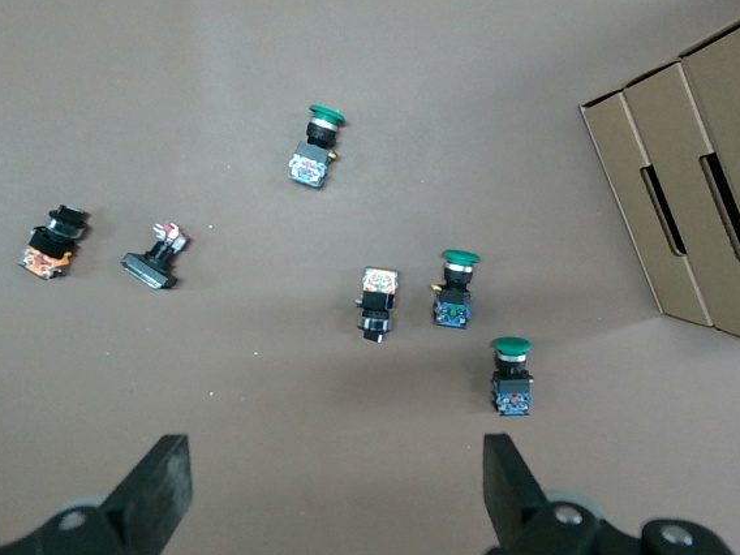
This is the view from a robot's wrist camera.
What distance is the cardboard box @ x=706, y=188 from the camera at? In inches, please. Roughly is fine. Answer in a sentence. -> The distance between the lens and the cardboard box @ x=706, y=188 is 15 inches.
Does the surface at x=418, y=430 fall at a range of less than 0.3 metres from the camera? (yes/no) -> No
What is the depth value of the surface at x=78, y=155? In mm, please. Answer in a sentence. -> The camera is separated from the surface at x=78, y=155 by 527 millimetres.
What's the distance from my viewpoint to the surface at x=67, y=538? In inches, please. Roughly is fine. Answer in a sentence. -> The z-distance from the camera to the surface at x=67, y=538 is 4 inches.
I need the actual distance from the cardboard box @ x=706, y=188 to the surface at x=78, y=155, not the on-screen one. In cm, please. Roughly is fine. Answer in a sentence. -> The distance of the cardboard box @ x=706, y=188 from the surface at x=78, y=155 is about 59 centimetres.
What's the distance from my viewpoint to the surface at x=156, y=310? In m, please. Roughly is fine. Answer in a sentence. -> The surface at x=156, y=310 lies at roughly 0.55 metres from the camera.
